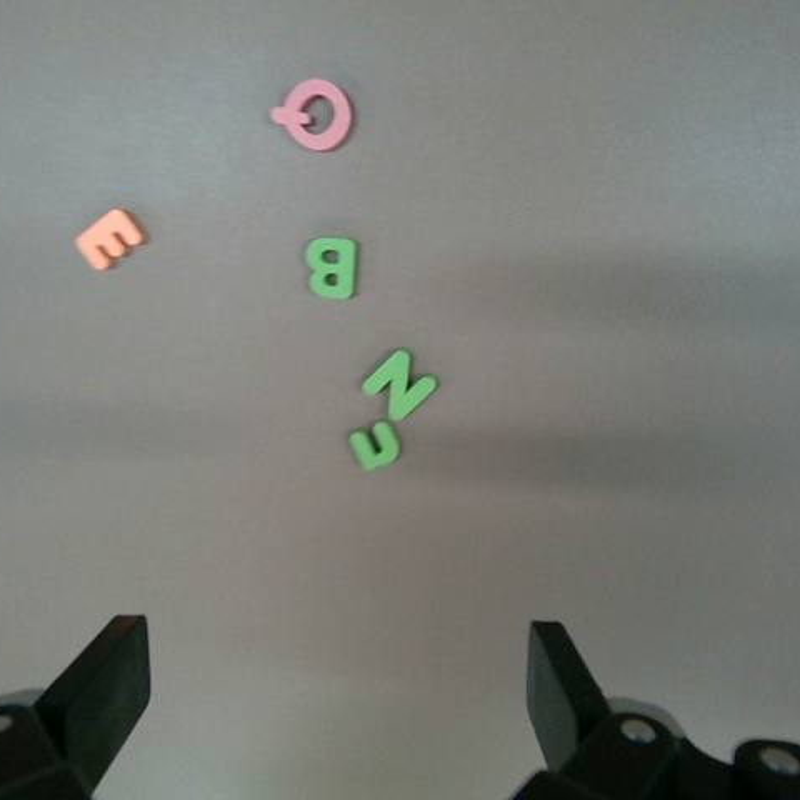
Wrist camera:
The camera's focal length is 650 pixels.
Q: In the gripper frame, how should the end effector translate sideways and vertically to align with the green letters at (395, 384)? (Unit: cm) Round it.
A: right 2 centimetres / up 6 centimetres
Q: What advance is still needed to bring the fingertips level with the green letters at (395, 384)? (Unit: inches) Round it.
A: around 8 inches
